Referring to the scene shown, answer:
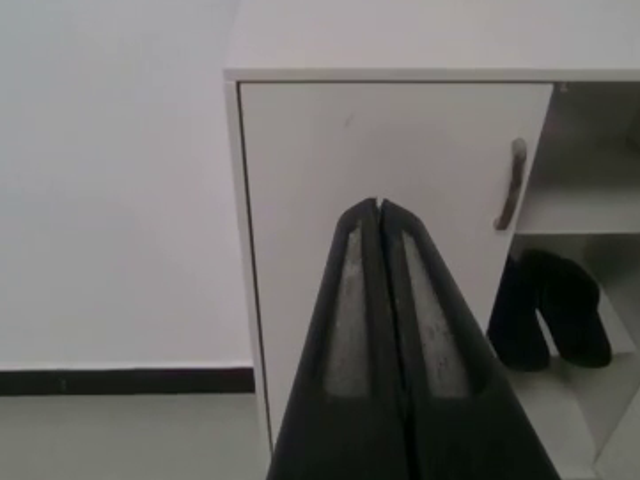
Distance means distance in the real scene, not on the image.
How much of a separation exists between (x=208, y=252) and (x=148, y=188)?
0.131 m

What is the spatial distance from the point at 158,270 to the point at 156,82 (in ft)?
0.983

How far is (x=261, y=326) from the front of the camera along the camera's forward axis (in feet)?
1.815

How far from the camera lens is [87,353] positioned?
0.982m

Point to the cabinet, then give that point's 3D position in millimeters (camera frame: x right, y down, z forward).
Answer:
(477, 25), at (131, -178, 479)

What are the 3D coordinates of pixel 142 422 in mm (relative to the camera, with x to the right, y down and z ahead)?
(-304, 315, 1000)

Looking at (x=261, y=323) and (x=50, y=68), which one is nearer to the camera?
(x=261, y=323)

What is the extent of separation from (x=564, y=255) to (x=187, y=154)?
1.829 feet

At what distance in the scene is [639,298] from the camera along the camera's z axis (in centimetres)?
70.9

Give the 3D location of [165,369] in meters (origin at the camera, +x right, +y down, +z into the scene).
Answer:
(-0.265, 0.224, 1.003)

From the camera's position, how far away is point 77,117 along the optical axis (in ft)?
2.334

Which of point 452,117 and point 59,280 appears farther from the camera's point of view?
point 59,280

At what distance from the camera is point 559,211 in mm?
589

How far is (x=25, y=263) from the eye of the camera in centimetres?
85.4

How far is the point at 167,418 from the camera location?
1.005 metres

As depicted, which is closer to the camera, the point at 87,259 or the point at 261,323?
the point at 261,323

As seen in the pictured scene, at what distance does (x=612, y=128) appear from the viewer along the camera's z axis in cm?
73.2

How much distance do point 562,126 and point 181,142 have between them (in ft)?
1.582
